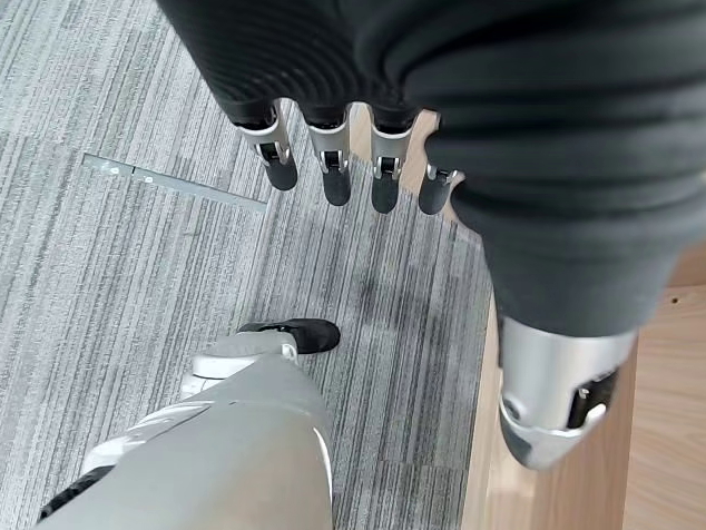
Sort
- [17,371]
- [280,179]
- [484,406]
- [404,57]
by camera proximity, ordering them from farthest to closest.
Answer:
[484,406] > [17,371] > [280,179] > [404,57]

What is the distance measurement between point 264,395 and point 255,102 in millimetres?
176

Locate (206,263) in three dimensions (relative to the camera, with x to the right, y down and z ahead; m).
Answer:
(-0.260, -0.002, 0.625)

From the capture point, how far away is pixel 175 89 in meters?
0.664

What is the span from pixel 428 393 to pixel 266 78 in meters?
0.696

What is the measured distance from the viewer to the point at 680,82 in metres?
0.044

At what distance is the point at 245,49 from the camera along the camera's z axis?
79mm

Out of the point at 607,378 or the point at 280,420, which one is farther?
the point at 280,420

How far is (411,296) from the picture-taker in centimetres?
71.2

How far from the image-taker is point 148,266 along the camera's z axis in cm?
60.1

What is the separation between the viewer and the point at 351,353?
66.2 cm

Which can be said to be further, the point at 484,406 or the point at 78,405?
the point at 484,406

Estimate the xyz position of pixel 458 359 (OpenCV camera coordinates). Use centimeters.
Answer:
(22.0, 19.8, 71.6)

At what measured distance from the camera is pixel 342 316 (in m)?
0.669

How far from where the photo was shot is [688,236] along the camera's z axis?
5.3 cm

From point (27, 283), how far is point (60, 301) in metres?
0.055

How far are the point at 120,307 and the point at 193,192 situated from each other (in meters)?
0.231

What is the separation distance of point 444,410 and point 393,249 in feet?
1.129

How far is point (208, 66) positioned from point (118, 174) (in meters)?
0.651

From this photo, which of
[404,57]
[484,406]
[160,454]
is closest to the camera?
[404,57]

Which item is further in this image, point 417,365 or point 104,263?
point 417,365

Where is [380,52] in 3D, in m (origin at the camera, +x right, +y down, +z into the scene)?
(0.005, -0.037, 0.064)

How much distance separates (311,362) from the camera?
0.641m
